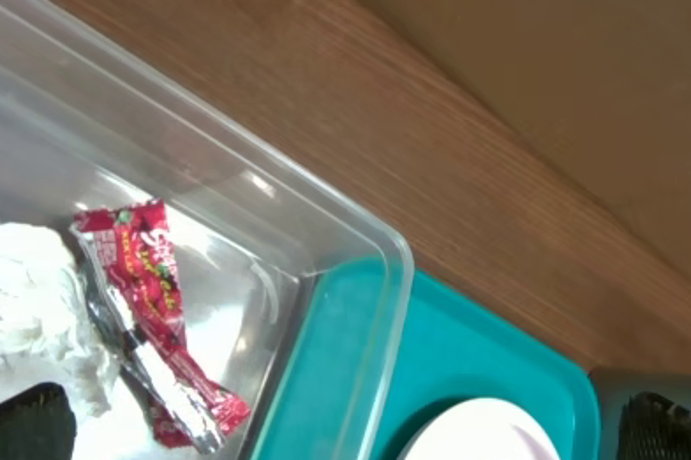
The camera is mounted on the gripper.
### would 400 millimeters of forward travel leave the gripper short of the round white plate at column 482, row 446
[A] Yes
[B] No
B

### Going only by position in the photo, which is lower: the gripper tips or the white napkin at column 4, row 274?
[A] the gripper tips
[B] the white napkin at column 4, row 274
A

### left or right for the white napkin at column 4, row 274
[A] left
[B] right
A

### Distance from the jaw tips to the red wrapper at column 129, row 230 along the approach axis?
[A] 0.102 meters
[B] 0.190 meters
B

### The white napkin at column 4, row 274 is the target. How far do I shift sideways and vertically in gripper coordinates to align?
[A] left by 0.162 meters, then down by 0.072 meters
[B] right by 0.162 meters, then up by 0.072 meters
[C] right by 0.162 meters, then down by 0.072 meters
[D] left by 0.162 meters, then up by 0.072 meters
A

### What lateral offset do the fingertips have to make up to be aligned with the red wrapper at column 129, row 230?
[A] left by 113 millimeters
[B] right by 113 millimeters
A

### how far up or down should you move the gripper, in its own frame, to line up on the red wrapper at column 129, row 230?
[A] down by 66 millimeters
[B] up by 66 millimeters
A

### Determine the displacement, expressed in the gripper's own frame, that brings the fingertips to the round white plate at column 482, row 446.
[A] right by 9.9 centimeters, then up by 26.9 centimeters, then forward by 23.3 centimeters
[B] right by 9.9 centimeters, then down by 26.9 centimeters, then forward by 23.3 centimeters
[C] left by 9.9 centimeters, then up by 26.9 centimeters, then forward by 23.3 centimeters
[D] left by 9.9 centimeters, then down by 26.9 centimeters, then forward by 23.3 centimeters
B

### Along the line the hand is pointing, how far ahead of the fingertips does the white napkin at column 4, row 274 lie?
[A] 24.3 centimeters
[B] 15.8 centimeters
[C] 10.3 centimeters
B

